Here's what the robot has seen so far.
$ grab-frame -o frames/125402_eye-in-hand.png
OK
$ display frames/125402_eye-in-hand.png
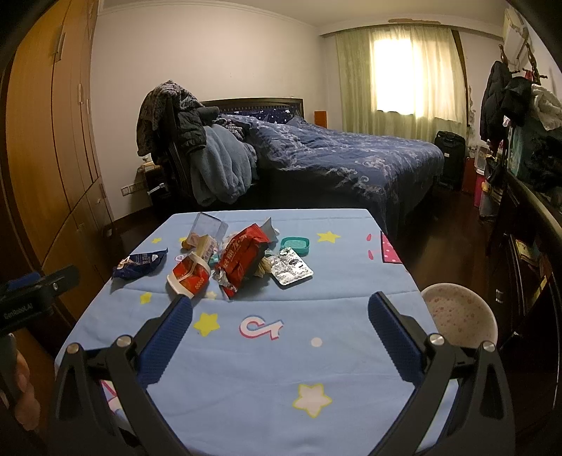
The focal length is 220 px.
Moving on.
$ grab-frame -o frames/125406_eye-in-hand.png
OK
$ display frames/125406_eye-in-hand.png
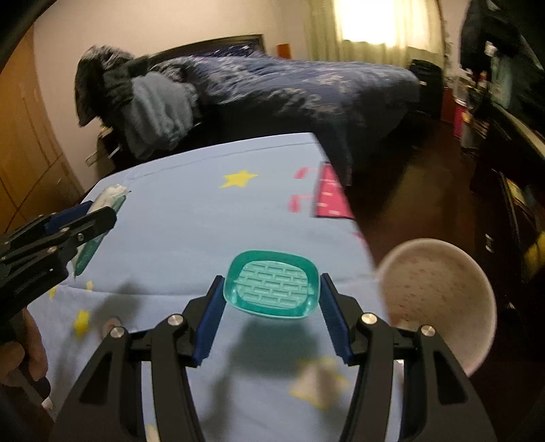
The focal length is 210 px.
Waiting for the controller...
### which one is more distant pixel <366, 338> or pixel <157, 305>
Pixel <157, 305>

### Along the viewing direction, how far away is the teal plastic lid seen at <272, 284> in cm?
11.6 centimeters

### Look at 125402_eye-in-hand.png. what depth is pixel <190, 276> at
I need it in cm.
30.8 centimeters

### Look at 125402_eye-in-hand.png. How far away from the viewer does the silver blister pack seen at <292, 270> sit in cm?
34.2 centimeters

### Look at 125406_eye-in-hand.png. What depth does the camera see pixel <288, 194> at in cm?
24.7 centimeters

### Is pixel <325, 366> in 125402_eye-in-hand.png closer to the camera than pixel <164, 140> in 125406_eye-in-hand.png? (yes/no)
Yes

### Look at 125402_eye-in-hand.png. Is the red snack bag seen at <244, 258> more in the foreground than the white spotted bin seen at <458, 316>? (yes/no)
Yes

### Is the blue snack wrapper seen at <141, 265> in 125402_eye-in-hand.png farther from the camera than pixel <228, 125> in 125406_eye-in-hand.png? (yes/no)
No

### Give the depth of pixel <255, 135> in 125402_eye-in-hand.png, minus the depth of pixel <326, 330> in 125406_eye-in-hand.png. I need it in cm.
87.4 centimeters

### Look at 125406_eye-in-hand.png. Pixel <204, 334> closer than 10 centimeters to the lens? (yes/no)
Yes

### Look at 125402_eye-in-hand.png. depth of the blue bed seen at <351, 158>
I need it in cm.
82.1 centimeters

